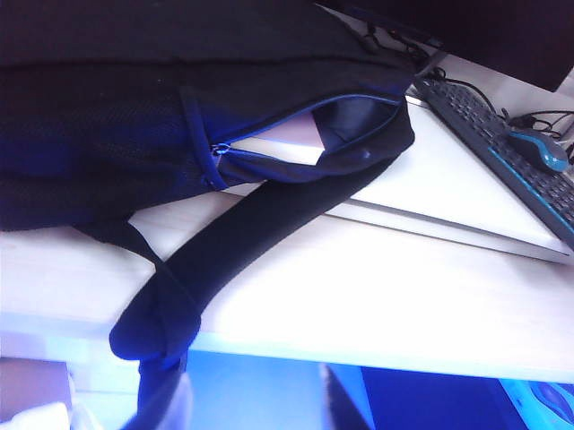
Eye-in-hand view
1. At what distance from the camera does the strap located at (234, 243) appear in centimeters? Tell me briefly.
About 34.4 centimetres.
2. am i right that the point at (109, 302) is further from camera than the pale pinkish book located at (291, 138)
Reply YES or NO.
NO.
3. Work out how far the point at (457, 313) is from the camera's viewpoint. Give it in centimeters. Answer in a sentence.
The camera is 42.4 centimetres from the point at (457, 313).
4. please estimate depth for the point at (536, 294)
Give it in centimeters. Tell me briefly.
Approximately 50.3 centimetres.
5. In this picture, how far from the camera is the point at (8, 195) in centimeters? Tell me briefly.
27.0 centimetres from the camera.
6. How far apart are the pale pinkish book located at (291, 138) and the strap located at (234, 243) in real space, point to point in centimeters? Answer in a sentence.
My estimate is 10.3 centimetres.
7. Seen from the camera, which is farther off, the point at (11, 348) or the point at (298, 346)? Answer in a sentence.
It's the point at (11, 348).
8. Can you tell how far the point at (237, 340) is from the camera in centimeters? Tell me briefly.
Somewhere near 31.1 centimetres.
